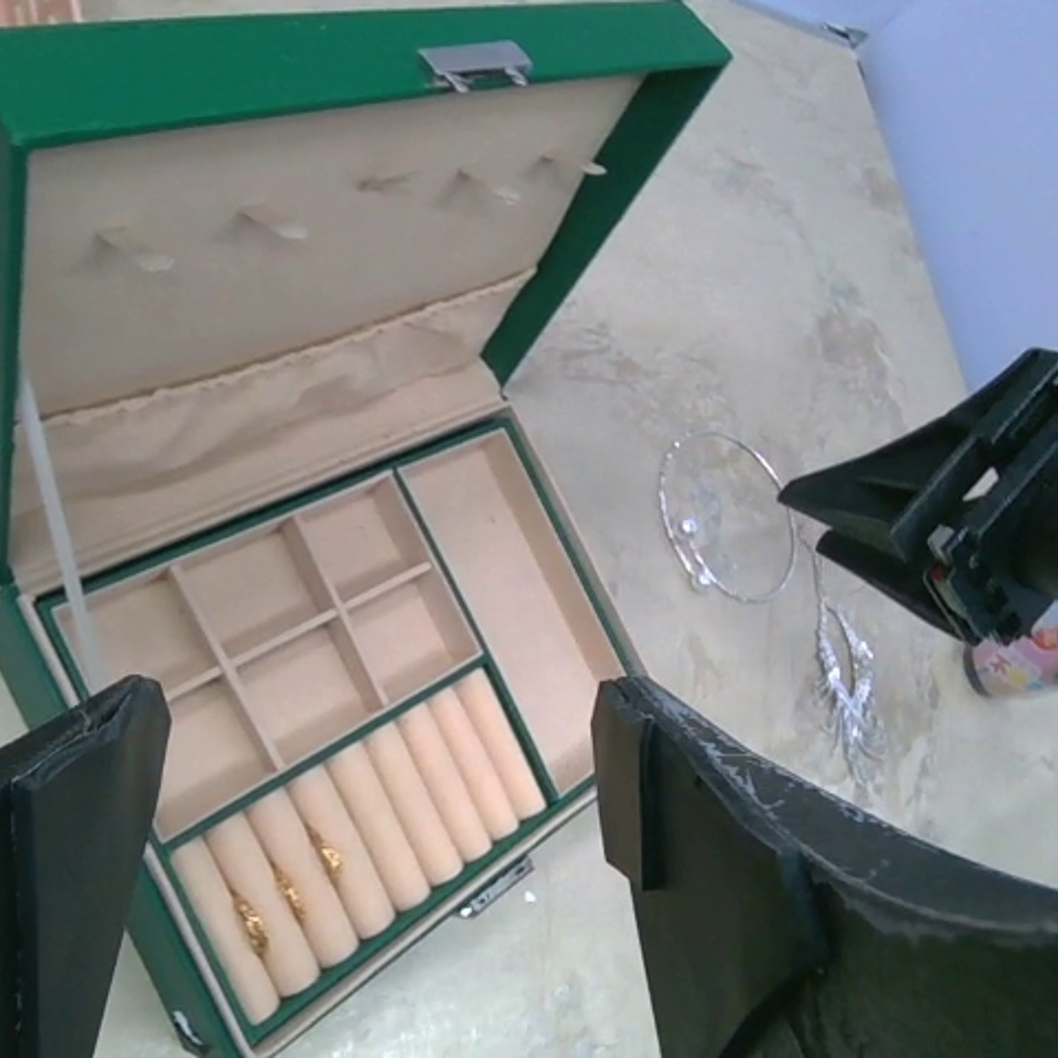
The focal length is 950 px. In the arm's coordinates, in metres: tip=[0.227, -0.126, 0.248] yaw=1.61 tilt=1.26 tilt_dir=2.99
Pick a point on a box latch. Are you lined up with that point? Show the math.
Box latch: at (488, 65)
Going straight down, the gripper lands at: (85, 820)
Error right in the picture ≈ 0.025 m
Error up in the picture ≈ 0.156 m
Picture right, in the arm's axes = (cos(yaw), sin(yaw)) = (cos(1.61), sin(1.61)) = (-0.039, 0.999)
Picture up, in the arm's axes = (-sin(yaw), cos(yaw)) = (-0.999, -0.039)
Move = error right * picture right + error up * picture up = 0.025 * (-0.039, 0.999) + 0.156 * (-0.999, -0.039) = (-0.157, 0.019) m
Target = tip + move = (0.227, -0.126) + (-0.157, 0.019) = (0.070, -0.107) m
Distance to move = sqrt((-0.157)^2 + 0.019^2) = 0.158 m
Lined up (within 0.02 m)? 0.158 >= 0.02, so no
